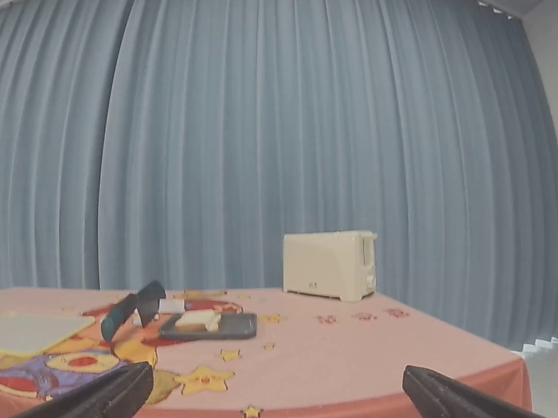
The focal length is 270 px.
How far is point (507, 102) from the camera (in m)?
1.424
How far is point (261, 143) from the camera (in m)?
1.279
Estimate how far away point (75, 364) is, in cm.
27.1
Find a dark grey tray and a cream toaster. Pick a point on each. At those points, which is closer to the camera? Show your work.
Dark grey tray: at (237, 326), depth ~ 42.3 cm
Cream toaster: at (323, 263), depth ~ 64.2 cm
Comparison: 42.3 < 64.2
Answer: dark grey tray
